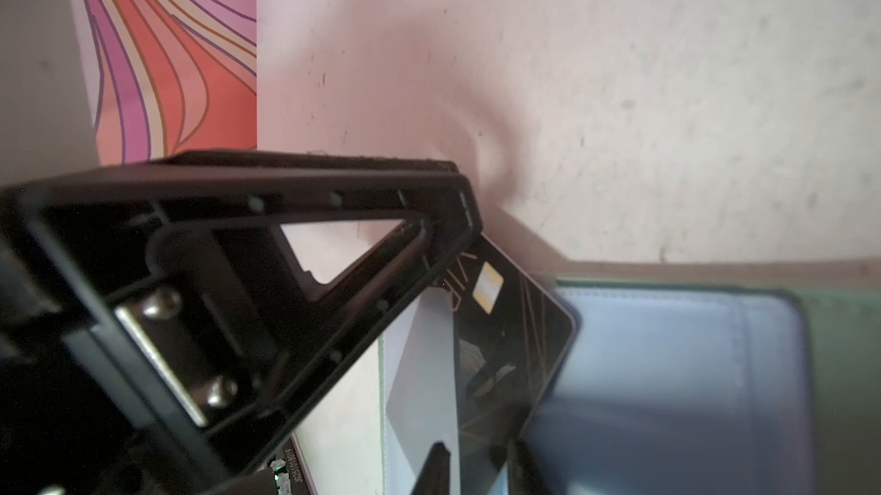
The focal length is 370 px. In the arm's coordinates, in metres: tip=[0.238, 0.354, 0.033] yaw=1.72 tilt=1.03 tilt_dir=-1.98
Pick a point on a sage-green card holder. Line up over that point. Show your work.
Sage-green card holder: at (861, 379)
Going straight down, the gripper lands at: (504, 447)
Error right in the image ≈ 0.067 m
Error up in the image ≈ 0.033 m
Image right, in the arm's axes = (cos(yaw), sin(yaw)) = (cos(1.72), sin(1.72)) = (-0.149, 0.989)
Image up, in the arm's axes = (-sin(yaw), cos(yaw)) = (-0.989, -0.149)
Move = error right × image right + error up × image up = 0.067 × (-0.149, 0.989) + 0.033 × (-0.989, -0.149) = (-0.043, 0.061) m
Goal = tip + move = (0.238, 0.354) + (-0.043, 0.061) = (0.195, 0.415) m
Distance to move = √((-0.043)² + 0.061²) = 0.075 m
Already lined up (within 0.02 m)? 0.075 ≥ 0.02, so no
